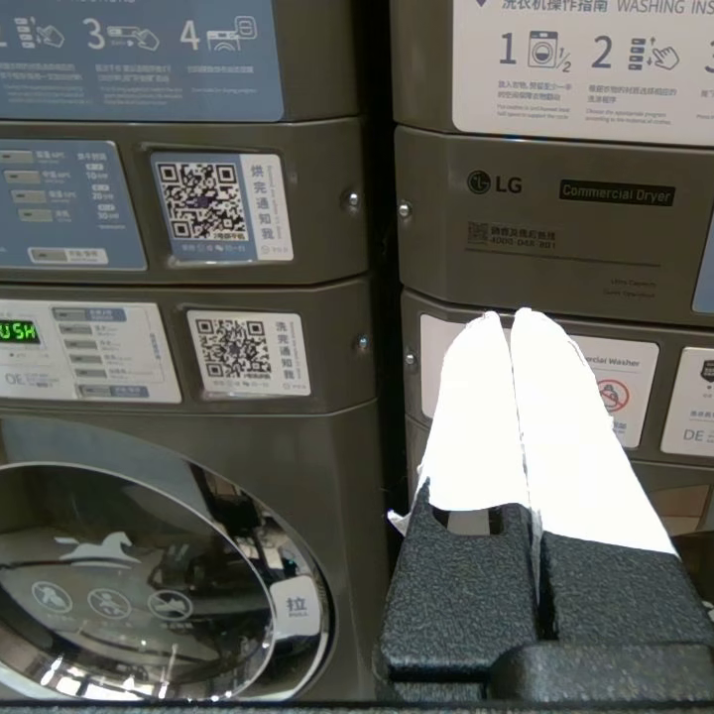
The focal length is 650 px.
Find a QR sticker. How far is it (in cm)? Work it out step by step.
Location: (202, 201)
Endpoints: (163, 201), (242, 201)
Apparent size = 242 - 163 = 79 px
Real size ≈ 6.3 cm
Distance from the camera = focal length × real size / apparent size = 650 × 6.3 / 79 = 51.8 cm
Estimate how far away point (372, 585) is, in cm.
75.9
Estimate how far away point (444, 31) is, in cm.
41.1
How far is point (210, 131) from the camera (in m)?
0.470
